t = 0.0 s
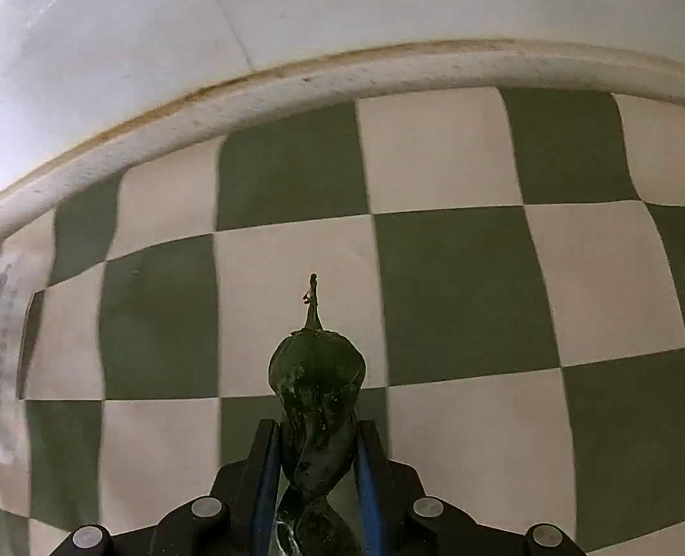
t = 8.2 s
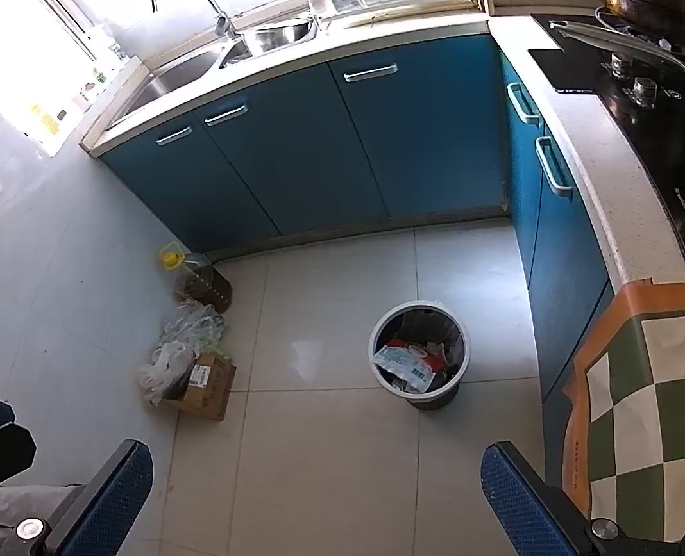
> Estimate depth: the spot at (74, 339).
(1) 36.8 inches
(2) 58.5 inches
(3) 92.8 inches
1
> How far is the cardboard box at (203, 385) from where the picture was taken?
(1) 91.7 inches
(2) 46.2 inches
2
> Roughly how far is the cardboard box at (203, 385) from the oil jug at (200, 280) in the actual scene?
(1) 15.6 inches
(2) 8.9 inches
1
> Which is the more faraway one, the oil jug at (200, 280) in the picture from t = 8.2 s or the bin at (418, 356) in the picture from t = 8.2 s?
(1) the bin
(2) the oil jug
2
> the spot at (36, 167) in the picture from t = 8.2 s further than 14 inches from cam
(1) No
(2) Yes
2
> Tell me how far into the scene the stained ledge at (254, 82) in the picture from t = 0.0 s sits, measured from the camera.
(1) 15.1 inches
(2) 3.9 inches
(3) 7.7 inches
3
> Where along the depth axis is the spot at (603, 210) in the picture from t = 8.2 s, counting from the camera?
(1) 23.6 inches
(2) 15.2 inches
2
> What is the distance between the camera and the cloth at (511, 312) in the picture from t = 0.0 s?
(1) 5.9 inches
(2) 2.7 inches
1
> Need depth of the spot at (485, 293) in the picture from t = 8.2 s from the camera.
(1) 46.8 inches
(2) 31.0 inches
1
